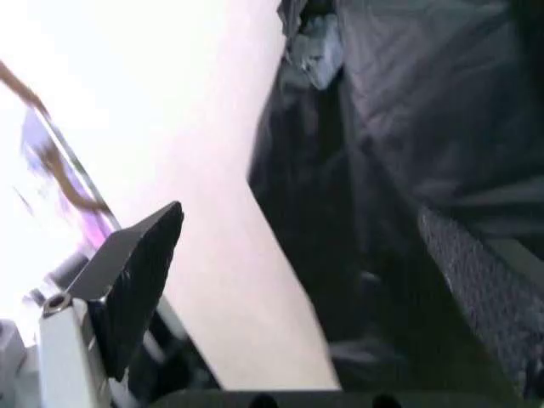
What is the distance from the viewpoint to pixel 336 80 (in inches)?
11.03

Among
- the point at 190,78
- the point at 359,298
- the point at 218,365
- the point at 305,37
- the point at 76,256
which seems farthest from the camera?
the point at 76,256

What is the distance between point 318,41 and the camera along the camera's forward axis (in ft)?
0.896

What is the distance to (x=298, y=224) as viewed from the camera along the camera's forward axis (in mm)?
355

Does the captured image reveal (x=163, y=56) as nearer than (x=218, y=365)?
Yes

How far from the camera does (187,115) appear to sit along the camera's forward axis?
45.4 centimetres

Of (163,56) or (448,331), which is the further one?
(163,56)

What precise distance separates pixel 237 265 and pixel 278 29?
0.320 meters

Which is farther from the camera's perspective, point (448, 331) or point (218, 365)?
point (218, 365)

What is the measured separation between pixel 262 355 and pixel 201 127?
37.7 centimetres

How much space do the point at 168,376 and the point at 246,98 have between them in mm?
851

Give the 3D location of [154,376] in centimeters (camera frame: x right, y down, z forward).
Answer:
(-39.4, 44.3, 95.5)

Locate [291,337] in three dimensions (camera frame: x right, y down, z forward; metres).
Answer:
(0.045, 0.188, 0.526)

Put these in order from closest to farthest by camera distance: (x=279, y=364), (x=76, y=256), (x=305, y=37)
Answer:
(x=305, y=37) → (x=279, y=364) → (x=76, y=256)

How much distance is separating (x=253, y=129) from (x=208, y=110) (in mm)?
81

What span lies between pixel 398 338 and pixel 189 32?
408 mm

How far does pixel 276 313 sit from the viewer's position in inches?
20.49

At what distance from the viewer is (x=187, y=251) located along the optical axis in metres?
0.586

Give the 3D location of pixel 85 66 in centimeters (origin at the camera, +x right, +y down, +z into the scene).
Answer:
(-34.9, -20.1, 52.5)

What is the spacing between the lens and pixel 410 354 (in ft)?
1.016

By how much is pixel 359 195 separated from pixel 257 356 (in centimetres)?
41.3

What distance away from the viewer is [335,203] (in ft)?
1.047

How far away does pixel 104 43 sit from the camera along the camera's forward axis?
1.575 feet
